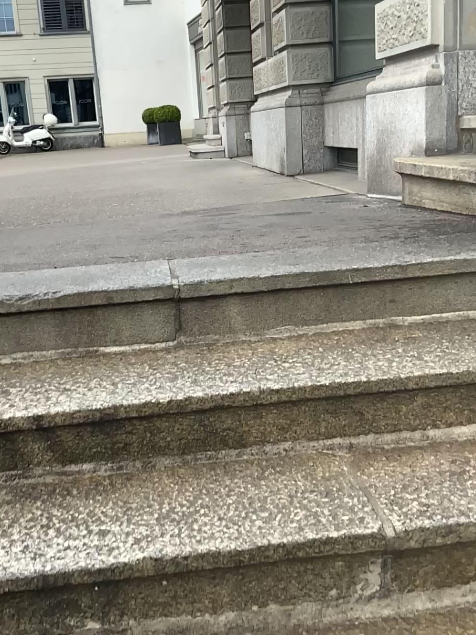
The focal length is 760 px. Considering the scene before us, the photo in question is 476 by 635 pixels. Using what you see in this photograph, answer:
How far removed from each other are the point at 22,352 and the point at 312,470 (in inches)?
29.6

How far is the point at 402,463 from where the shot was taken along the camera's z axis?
1618 millimetres

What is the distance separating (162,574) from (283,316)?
80cm

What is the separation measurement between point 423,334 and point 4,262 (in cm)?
126

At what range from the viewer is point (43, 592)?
1.37 meters

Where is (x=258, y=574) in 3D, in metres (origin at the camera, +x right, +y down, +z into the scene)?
(0.04, 0.47, 1.40)

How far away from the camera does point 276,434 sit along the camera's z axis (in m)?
1.68

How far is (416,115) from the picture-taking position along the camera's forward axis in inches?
141

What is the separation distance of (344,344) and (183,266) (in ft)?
1.57

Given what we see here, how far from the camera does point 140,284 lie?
1904 millimetres

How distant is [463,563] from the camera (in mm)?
1426

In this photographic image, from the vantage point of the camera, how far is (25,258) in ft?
7.74

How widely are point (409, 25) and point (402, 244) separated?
192 centimetres

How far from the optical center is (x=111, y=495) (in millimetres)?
1530

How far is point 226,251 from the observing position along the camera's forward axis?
2.21 m

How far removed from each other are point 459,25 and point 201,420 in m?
2.45

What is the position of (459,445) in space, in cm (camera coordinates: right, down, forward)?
(48, 27, 166)

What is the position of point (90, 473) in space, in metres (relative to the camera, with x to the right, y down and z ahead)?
(-0.31, 0.33, 1.62)
